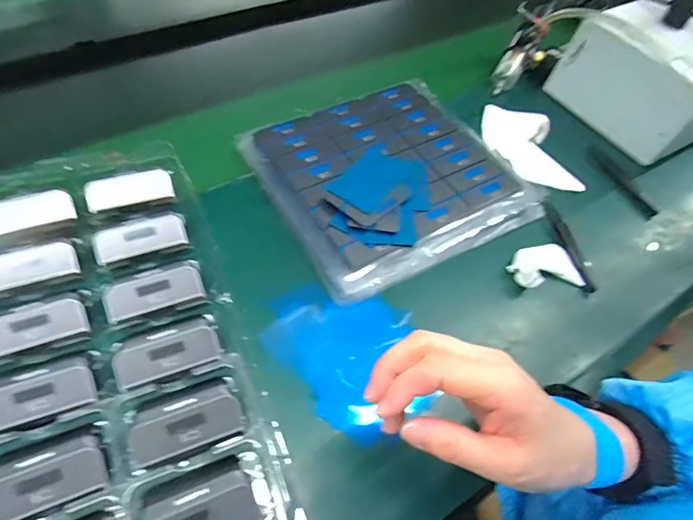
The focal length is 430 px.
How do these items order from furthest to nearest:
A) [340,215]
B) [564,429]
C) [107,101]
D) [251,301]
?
[107,101]
[340,215]
[251,301]
[564,429]

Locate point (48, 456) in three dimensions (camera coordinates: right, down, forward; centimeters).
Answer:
(-19.4, 12.8, 26.9)

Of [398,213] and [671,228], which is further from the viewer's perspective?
[671,228]

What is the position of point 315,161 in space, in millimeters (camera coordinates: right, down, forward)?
(-35, -106, 467)

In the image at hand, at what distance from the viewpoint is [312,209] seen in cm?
42.9

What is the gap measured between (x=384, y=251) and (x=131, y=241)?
230 mm

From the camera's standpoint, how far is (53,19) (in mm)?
1264

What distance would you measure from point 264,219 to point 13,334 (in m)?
0.230

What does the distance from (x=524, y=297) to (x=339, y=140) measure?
25.5cm

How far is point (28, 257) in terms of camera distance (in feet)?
1.127

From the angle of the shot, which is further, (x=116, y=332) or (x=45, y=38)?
(x=45, y=38)

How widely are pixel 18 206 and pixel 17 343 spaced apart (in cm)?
13.5

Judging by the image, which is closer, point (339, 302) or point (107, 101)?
point (339, 302)

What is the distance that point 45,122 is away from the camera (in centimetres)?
105.1

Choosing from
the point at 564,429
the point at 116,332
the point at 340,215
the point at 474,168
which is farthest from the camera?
the point at 474,168

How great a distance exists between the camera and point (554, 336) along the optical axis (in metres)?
0.405

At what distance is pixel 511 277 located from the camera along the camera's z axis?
0.438m

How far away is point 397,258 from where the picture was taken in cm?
41.1

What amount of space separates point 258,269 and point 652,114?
500 millimetres

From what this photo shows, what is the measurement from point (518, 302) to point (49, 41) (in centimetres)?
157.9

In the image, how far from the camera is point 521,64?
23.72 inches

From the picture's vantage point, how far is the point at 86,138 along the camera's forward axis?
1118 millimetres

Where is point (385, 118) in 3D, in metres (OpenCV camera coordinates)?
(0.044, -0.165, 0.512)
